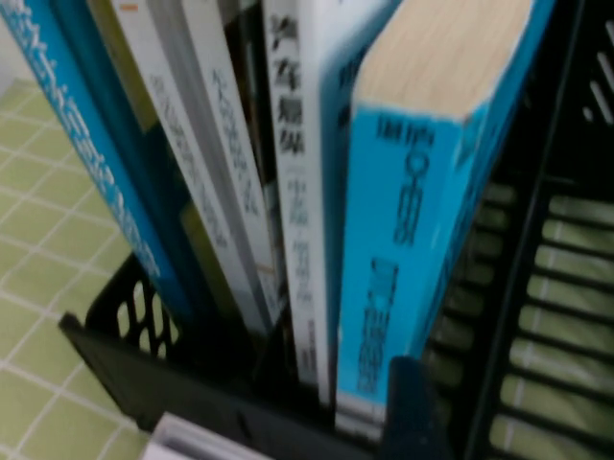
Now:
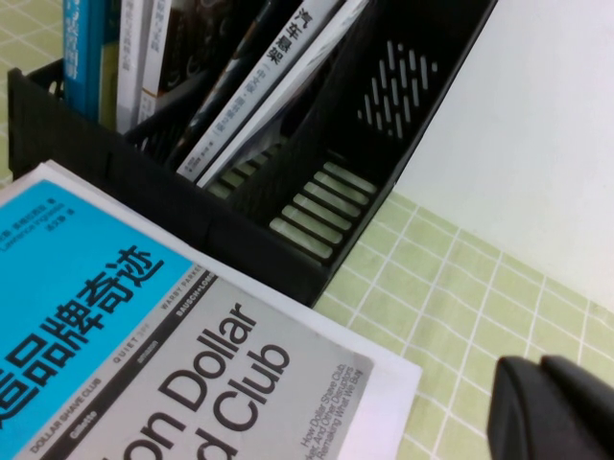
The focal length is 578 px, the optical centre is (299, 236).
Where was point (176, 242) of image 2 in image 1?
out of view
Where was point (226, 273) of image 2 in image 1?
out of view
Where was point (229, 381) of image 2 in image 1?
out of view
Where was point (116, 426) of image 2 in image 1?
out of view
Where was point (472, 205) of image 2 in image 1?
out of view
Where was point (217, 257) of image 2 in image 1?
out of view
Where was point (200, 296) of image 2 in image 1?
out of view
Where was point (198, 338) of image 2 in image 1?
out of view
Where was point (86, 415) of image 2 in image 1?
out of view
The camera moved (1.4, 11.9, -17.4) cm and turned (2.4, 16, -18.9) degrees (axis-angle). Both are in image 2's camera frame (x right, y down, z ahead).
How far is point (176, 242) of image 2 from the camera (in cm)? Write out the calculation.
Same point in image 1: out of view, so can't triangulate
Estimated depth ≈ 37.5 cm
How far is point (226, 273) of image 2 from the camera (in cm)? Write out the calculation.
Same point in image 1: out of view, so can't triangulate
Estimated depth ≈ 36.7 cm
